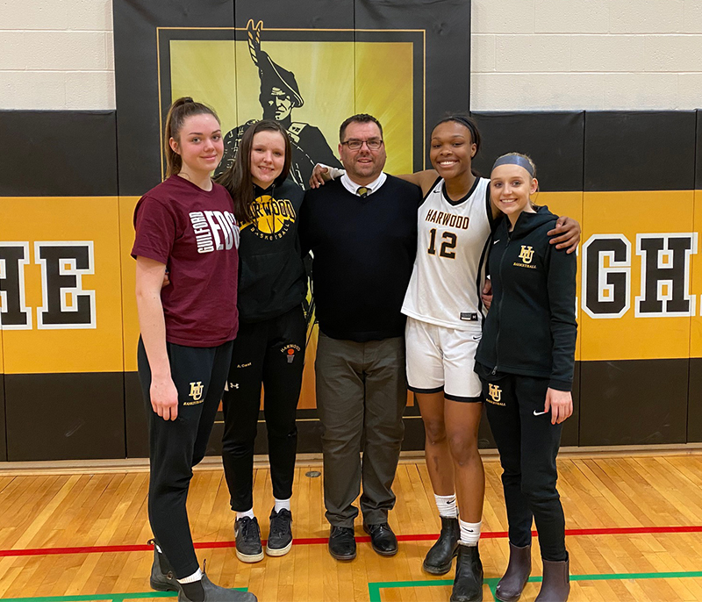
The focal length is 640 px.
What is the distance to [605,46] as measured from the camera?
11.7 ft

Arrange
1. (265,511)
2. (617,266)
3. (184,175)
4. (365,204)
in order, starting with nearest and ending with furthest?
(184,175) < (365,204) < (265,511) < (617,266)

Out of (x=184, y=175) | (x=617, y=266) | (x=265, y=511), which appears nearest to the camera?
(x=184, y=175)

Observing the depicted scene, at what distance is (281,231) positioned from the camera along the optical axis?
2479 millimetres

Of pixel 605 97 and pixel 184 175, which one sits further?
pixel 605 97

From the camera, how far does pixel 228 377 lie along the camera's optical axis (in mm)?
2512

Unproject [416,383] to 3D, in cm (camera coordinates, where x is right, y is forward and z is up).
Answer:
(25, 247, -32)

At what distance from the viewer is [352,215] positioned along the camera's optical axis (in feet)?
8.29

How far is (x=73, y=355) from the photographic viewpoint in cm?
352

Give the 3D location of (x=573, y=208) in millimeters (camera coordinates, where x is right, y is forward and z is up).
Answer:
(1250, 3568, 520)

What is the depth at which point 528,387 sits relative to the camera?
2.10m

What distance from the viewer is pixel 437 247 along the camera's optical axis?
2406 mm

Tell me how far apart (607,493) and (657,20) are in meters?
2.61

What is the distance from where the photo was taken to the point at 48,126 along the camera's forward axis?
3.39 metres

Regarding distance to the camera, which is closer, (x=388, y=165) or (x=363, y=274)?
(x=363, y=274)

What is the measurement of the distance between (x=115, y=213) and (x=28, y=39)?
1023mm

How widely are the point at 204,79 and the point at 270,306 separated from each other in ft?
5.26

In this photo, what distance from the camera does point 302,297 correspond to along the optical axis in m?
2.60

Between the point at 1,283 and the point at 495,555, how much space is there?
9.43 ft

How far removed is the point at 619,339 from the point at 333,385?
1945 millimetres

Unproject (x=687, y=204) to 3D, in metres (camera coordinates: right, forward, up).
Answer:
(1.92, 3.62, 0.55)

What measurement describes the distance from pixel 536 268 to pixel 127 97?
2.43 metres
